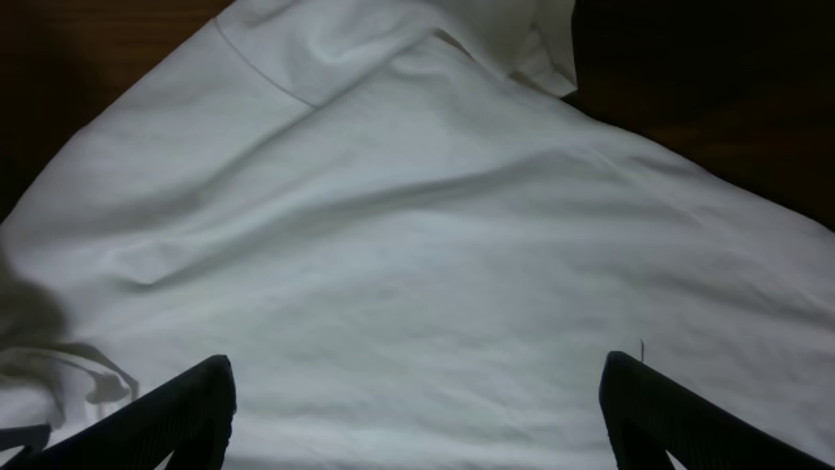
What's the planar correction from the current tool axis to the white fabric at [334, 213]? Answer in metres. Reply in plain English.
Move the gripper 0.048 metres to the left and 0.022 metres down.

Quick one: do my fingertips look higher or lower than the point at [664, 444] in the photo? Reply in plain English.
In the photo, the fingertips appear higher than the point at [664, 444].

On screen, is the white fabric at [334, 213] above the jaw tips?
Yes.

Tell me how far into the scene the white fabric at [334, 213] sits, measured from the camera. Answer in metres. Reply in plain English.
Around 0.251 metres.

